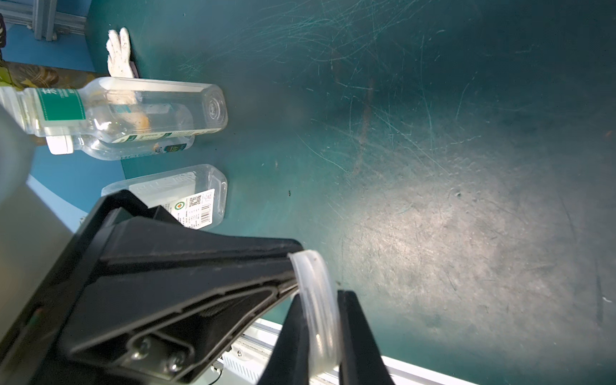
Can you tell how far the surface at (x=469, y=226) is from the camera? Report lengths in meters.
approx. 0.182 m
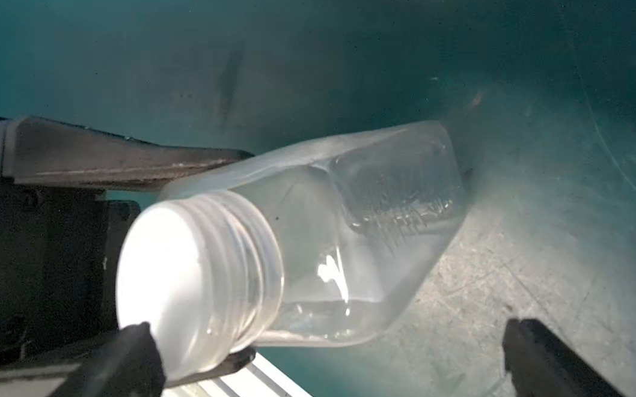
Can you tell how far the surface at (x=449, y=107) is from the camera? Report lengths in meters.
approx. 0.224 m
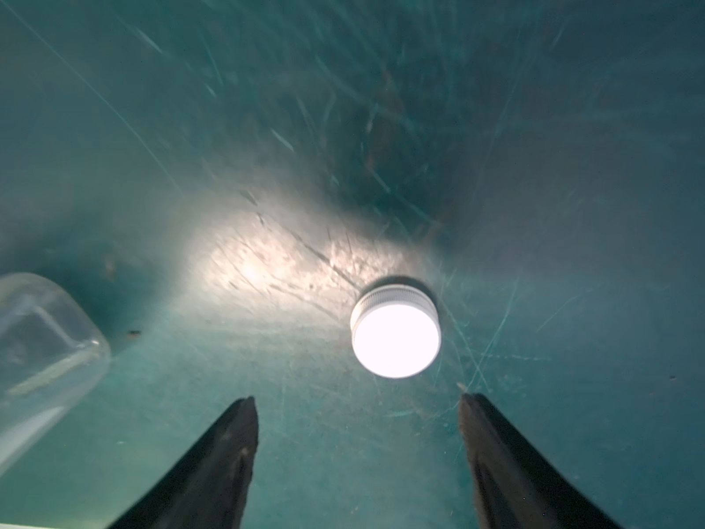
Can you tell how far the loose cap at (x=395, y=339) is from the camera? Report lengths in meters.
approx. 0.133 m
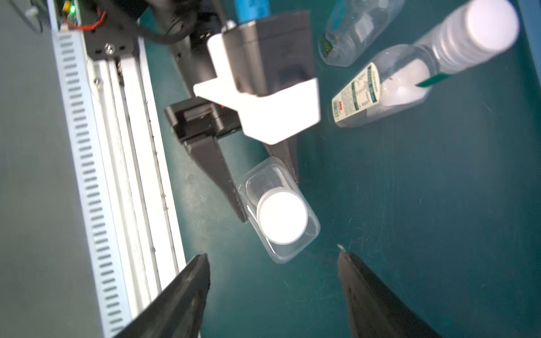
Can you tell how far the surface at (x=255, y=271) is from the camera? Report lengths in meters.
approx. 0.304 m
